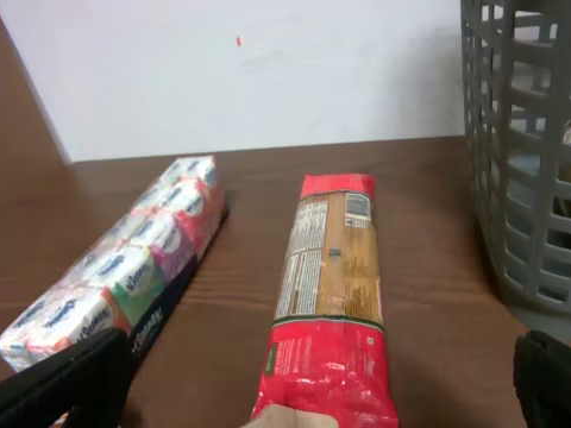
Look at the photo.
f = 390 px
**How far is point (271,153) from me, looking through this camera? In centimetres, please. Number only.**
62.9

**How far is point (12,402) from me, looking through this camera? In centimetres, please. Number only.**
6.7

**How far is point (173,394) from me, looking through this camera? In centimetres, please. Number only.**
29.0

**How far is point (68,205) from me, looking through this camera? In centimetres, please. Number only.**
58.9

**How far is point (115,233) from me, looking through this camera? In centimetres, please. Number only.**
36.6

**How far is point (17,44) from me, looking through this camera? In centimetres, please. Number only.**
62.9

